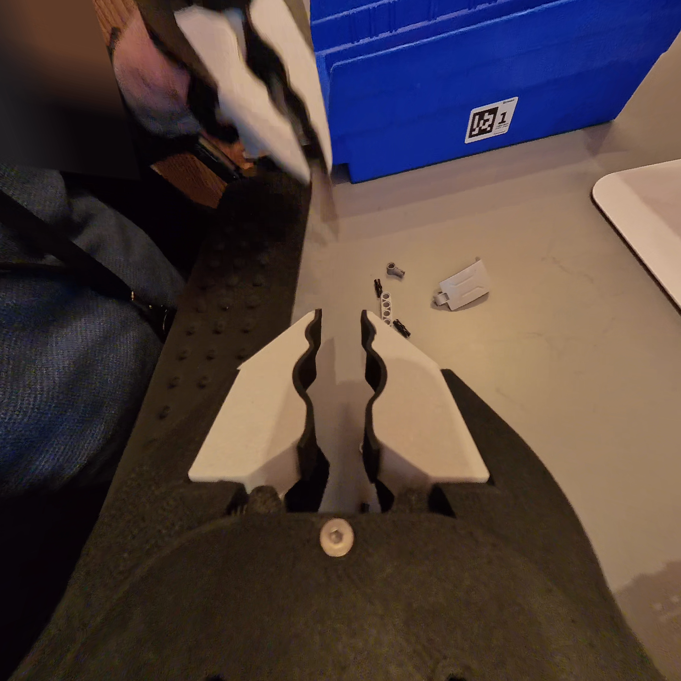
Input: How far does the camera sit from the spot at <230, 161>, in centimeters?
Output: ~40.7 cm
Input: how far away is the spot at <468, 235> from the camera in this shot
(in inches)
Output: ~9.7 in
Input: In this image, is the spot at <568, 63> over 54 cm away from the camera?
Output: No
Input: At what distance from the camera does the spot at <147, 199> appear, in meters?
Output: ~0.279 m
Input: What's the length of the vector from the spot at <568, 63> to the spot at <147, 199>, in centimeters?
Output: ~38.4 cm
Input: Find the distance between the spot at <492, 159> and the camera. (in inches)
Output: ~11.3 in
